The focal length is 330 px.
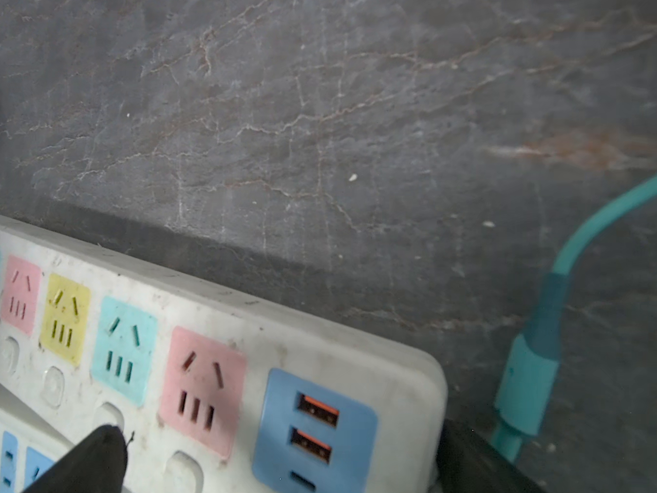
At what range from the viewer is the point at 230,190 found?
0.474ft

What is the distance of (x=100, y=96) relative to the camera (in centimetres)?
18.0

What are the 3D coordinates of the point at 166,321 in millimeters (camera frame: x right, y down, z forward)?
(-57, 25, 107)

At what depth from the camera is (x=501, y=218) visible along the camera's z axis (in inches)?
4.37

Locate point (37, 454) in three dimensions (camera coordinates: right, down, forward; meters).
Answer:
(-0.140, 0.094, 0.135)

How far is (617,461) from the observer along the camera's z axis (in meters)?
0.099

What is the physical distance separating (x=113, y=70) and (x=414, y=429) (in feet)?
0.733

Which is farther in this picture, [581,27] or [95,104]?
[95,104]

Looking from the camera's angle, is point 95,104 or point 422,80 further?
point 95,104

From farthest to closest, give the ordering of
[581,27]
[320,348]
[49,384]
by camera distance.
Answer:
[49,384] → [581,27] → [320,348]

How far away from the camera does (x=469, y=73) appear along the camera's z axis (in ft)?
0.384

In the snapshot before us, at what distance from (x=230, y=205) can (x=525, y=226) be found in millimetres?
110

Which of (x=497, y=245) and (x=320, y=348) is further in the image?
(x=497, y=245)

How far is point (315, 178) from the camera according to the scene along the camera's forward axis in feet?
0.432

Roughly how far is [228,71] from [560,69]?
0.125m

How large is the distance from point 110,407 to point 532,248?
6.09 inches

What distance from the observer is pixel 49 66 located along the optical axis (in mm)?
200

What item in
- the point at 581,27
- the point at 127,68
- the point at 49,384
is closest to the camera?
the point at 581,27

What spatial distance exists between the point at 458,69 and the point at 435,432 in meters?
0.104

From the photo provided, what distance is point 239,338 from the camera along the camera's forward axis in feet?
0.315

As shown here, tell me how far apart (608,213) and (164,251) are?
0.549ft

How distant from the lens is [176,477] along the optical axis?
98mm

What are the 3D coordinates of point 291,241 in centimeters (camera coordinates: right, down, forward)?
(-1.6, -0.2, 13.3)
